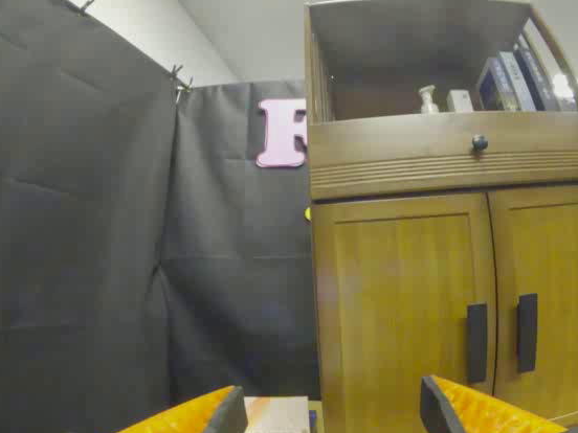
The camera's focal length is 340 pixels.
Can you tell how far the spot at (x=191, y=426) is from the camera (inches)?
3.5 in
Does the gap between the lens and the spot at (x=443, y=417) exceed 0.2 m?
nope
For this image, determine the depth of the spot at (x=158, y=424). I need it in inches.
3.5 in
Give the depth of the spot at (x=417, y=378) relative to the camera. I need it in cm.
36.4 cm
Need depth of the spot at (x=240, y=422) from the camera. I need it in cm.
11.4 cm
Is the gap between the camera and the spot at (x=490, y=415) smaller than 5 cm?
nope
